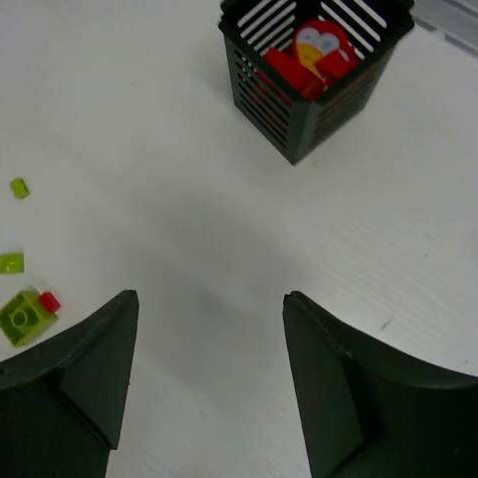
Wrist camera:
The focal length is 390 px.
Compared with the red-filled black bin seen at (295, 123), the tiny red brick seen at (47, 299) sits to the left in the photo.
The yellow-green lego seen at (23, 319), as compared with the red-filled black bin seen at (295, 123), is found further to the left in the image.
Along the image's vertical axis, the yellow-green lego seen at (23, 319) is displaced from the red-filled black bin seen at (295, 123) in this direction: down.
The vertical direction in the picture that takes the tiny red brick seen at (47, 299) to the red-filled black bin seen at (295, 123) is up.
